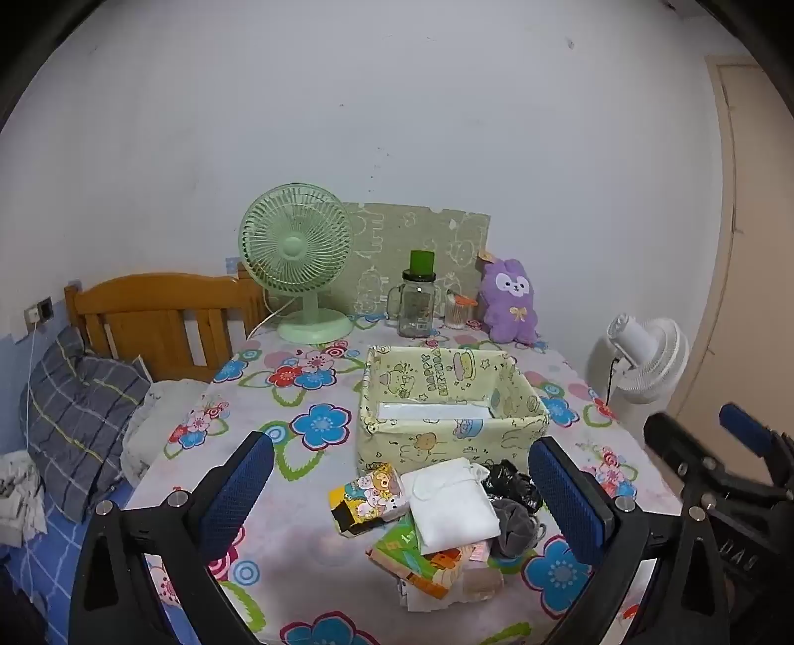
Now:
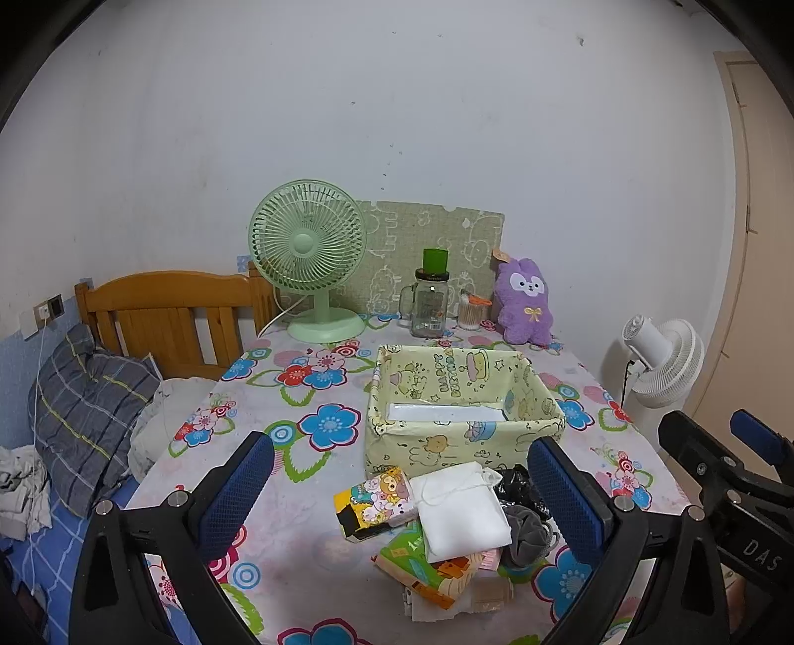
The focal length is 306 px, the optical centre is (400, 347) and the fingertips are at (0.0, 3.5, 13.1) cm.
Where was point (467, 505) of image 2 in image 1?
[456, 499]
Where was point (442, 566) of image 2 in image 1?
[435, 557]
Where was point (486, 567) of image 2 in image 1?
[476, 558]
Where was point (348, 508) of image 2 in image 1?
[342, 504]
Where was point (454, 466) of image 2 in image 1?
[444, 462]
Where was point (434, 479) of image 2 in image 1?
[425, 475]
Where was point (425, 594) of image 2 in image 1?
[419, 585]
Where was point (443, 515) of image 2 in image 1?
[434, 509]
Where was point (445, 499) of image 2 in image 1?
[435, 494]
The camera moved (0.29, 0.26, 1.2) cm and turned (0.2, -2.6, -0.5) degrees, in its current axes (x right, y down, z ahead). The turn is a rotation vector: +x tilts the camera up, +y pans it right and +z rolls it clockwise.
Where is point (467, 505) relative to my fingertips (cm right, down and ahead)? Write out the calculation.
Match in image 1: (456, 499)
Lens distortion: too large to triangulate
Estimated depth ≈ 22.5 cm
Right of the camera ≈ 5.5 cm
Down from the camera ≈ 13.1 cm
Offset = (right, down, depth) - fingertips = (5.5, 13.1, 22.5) - (0.0, 3.5, 13.1) = (5.5, 9.6, 9.4) cm
If I closed now, would that point be between the fingertips? no
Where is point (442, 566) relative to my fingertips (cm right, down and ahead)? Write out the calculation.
Match in image 1: (435, 557)
Lens distortion: too large to triangulate
Estimated depth ≈ 19.0 cm
Right of the camera ≈ 3.2 cm
Down from the camera ≈ 16.9 cm
Offset = (right, down, depth) - fingertips = (3.2, 16.9, 19.0) - (0.0, 3.5, 13.1) = (3.2, 13.4, 5.9) cm
If I closed now, would that point be between the fingertips? no
